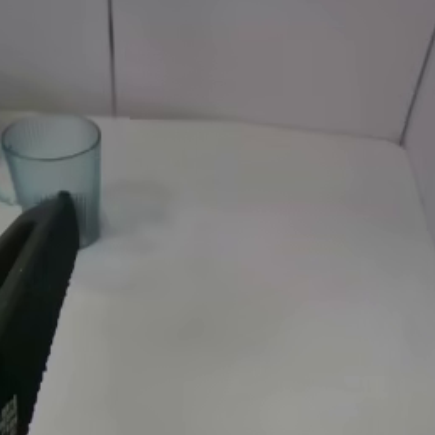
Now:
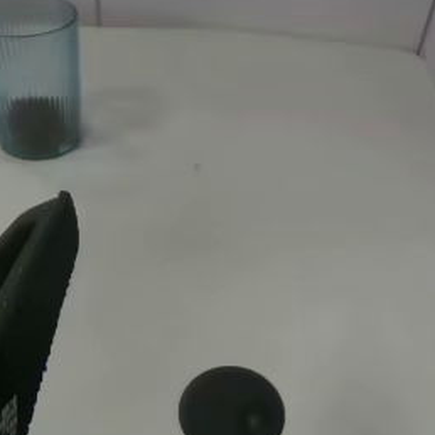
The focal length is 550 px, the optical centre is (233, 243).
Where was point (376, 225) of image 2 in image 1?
[355, 315]
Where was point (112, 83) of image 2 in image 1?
[126, 175]
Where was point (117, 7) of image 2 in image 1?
[131, 100]
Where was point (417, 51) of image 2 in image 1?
[399, 142]
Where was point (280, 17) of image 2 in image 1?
[277, 111]
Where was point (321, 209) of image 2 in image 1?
[307, 301]
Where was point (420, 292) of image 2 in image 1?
[390, 380]
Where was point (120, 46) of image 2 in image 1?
[133, 137]
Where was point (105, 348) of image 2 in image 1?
[119, 430]
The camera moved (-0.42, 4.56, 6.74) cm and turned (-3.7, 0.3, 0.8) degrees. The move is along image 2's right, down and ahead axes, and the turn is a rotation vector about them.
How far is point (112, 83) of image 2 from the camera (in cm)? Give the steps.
Same point in image 1: (126, 175)
Lens distortion: small
With the camera's turn undone = (126, 175) rotated by (3.7, -0.3, -0.8) degrees = (121, 140)
Shift in y = 140 − 83 = 57 px
Pixels from centre = 140 − 243 = -103 px
Depth = (focal length × move down − pixels from centre × move ahead) / shift = (550 × 4.56 − (-103) × 6.74) / 57 = (2508 − (-694.22)) / 57 = 3202.22 / 57 = 56.2 cm
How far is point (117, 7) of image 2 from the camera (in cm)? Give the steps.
Same point in image 1: (131, 100)
Lens distortion: small
With the camera's turn undone = (131, 100) rotated by (3.7, -0.3, -0.8) degrees = (124, 63)
Shift in y = 63 − 7 = 56 px
Pixels from centre = 63 − 243 = -180 px
Depth = (focal length × move down − pixels from centre × move ahead) / shift = (550 × 4.56 − (-180) × 6.74) / 56 = (2508 − (-1213.2)) / 56 = 3721.2 / 56 = 66.5 cm
